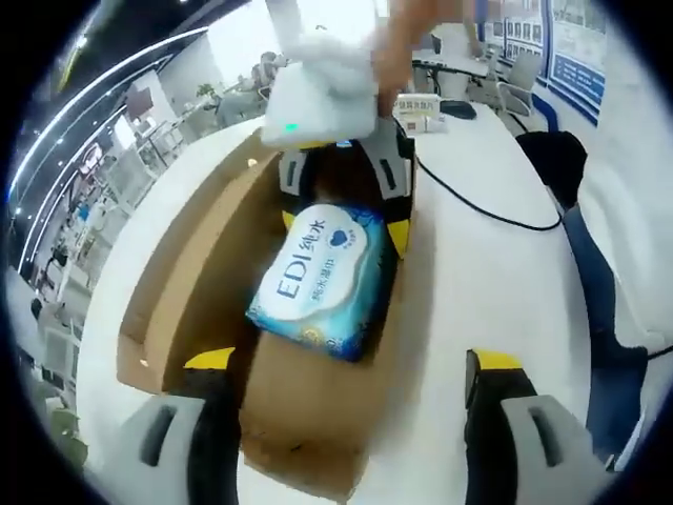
| the table at (494, 284) depth estimate (centimeters) | 19.3 |
| deeper object, point (465, 266) vs point (390, 122) | point (465, 266) |
| the table at (494, 284) / point (390, 122) distance (centimeters) | 18.4 |
| distance to point (437, 118) minus distance to point (201, 206) (centimeters) | 8.2 |
| dist point (369, 221) to point (466, 279) (centimeters) | 11.6 |
| direct distance point (363, 369)–point (465, 266) (centimeters) | 14.5 |
| d_depth(point (466, 279), point (363, 369)) (centimeters) | 2.7 |
